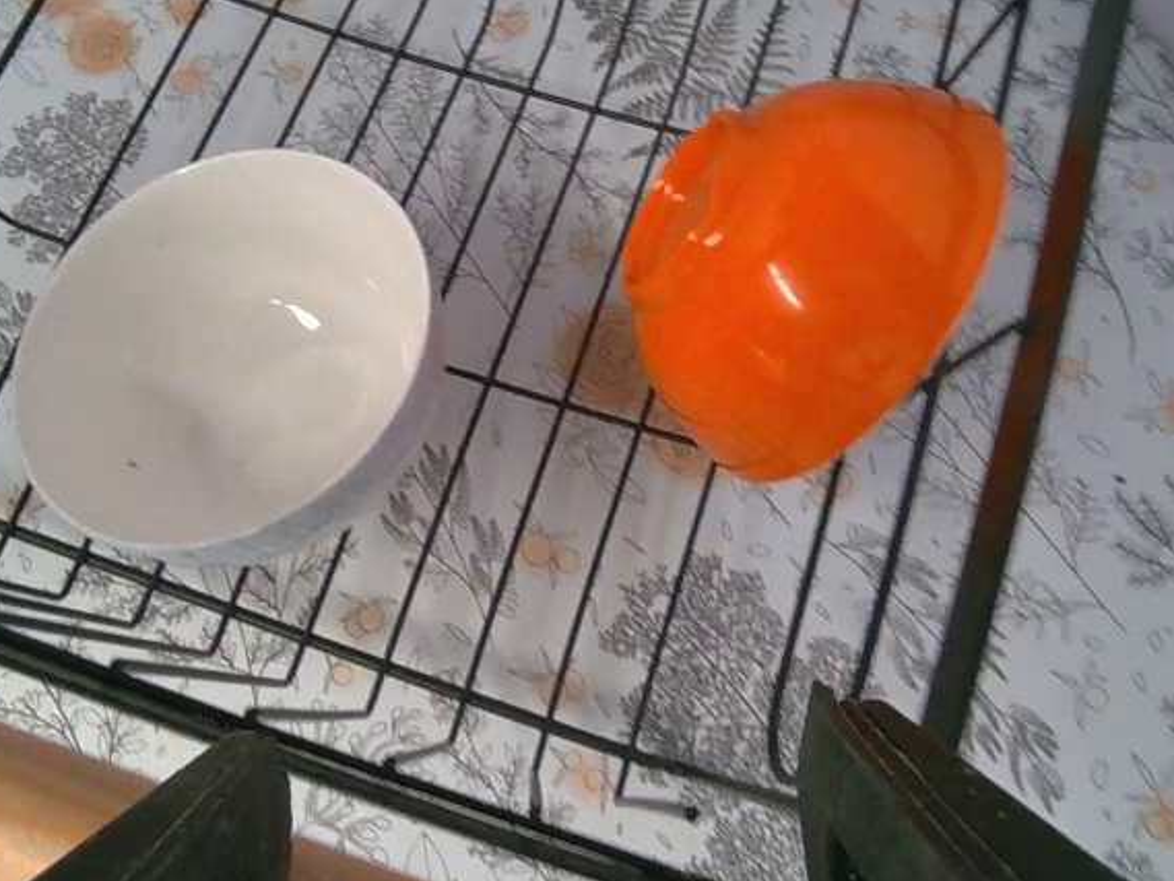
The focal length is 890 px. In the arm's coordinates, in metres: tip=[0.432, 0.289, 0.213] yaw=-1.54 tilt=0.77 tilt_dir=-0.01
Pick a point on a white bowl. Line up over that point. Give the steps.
White bowl: at (234, 353)
Where the gripper would land: (521, 769)
Offset right in the image ≈ -0.086 m
Offset up in the image ≈ 0.118 m
Image right, in the arm's axes = (cos(yaw), sin(yaw)) = (cos(-1.54), sin(-1.54)) = (0.031, -1.000)
Image up, in the arm's axes = (-sin(yaw), cos(yaw)) = (1.000, 0.031)
Move = offset right × image right + offset up × image up = -0.086 × (0.031, -1.000) + 0.118 × (1.000, 0.031) = (0.115, 0.090) m
Target = tip + move = (0.432, 0.289) + (0.115, 0.090) = (0.547, 0.379) m
Length of the move = √(0.115² + 0.090²) = 0.146 m
Lined up already (within 0.02 m)? 0.146 ≥ 0.02, so no
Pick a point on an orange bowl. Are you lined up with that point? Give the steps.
Orange bowl: at (816, 221)
Where the gripper would land: (521, 769)
Offset right in the image ≈ 0.069 m
Offset up in the image ≈ 0.124 m
Image right, in the arm's axes = (cos(yaw), sin(yaw)) = (cos(-1.54), sin(-1.54)) = (0.031, -1.000)
Image up, in the arm's axes = (-sin(yaw), cos(yaw)) = (1.000, 0.031)
Move = offset right × image right + offset up × image up = 0.069 × (0.031, -1.000) + 0.124 × (1.000, 0.031) = (0.126, -0.065) m
Target = tip + move = (0.432, 0.289) + (0.126, -0.065) = (0.558, 0.224) m
Length of the move = √(0.126² + (-0.065)²) = 0.142 m
Lined up (within 0.02 m)? 0.142 ≥ 0.02, so no
